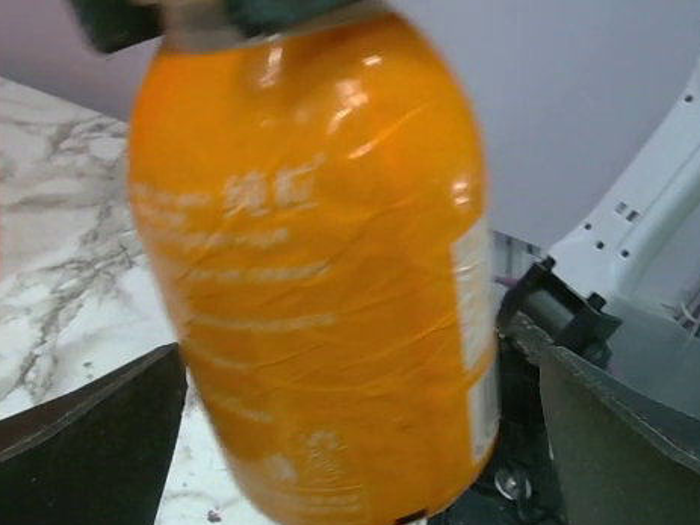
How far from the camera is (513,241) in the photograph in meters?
0.79

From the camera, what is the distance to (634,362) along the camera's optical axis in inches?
25.35

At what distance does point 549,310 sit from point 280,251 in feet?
1.26

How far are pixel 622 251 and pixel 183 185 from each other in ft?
1.28

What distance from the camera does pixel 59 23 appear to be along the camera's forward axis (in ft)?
2.48

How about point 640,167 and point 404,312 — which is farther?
point 640,167

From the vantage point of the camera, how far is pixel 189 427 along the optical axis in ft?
1.41

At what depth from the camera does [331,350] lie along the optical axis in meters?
0.09

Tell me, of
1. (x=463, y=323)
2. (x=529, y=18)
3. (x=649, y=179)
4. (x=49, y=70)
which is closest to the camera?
(x=463, y=323)

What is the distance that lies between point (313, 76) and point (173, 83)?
0.02 meters

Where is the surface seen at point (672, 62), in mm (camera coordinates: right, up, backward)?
(356, 221, -637)

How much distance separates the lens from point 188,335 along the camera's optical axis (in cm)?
10.1

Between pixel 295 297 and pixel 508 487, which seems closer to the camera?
pixel 295 297

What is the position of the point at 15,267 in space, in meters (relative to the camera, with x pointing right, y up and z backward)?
(-0.279, -0.004, -0.512)

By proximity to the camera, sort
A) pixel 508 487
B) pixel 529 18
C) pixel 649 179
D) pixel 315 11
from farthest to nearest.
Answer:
pixel 529 18 > pixel 508 487 > pixel 649 179 > pixel 315 11

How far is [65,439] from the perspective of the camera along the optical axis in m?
0.10

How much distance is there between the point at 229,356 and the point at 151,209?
0.086 feet

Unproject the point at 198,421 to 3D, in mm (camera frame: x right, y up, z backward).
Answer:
(-110, -116, -436)

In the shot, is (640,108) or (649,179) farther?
(640,108)

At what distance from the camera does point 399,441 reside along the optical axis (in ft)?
0.34

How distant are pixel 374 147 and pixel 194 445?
38.3cm

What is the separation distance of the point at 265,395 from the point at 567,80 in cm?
66.8

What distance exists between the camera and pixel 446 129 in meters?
0.09
